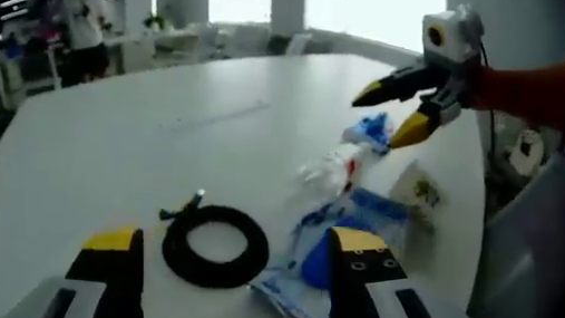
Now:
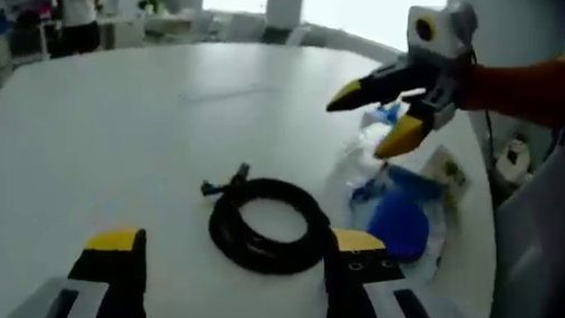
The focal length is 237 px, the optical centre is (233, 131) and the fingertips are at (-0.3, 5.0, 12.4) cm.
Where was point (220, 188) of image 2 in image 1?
[173, 214]
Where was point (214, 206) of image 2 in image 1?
[167, 231]
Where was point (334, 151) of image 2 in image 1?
[298, 174]
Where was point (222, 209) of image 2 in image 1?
[173, 233]
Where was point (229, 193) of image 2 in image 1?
[179, 219]
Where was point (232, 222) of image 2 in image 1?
[179, 245]
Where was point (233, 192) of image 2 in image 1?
[183, 218]
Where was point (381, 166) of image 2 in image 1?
[343, 189]
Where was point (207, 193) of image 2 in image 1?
[164, 218]
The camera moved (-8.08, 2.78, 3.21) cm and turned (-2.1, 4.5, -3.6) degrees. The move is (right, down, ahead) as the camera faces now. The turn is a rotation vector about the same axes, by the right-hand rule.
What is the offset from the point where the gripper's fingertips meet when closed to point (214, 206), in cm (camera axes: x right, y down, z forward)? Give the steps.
In image 1: (167, 231)
Lens distortion: too large to triangulate
Estimated depth ≈ 20.3 cm
Right of the camera ≈ -1.7 cm
Down from the camera ≈ 6.7 cm
From the fingertips = (right, down, depth) − fingertips = (-1.7, 6.7, 20.3) − (-0.3, 5.0, 12.4) = (-1.4, 1.7, 7.9) cm
Between the fingers? no
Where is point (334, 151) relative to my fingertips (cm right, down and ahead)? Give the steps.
In image 1: (298, 174)
Lens distortion: too large to triangulate
Estimated depth ≈ 33.4 cm
Right of the camera ≈ 15.3 cm
Down from the camera ≈ 2.9 cm
From the fingertips = (right, down, depth) − fingertips = (15.3, 2.9, 33.4) − (-0.3, 5.0, 12.4) = (15.6, -2.1, 21.0) cm
Between the fingers? no
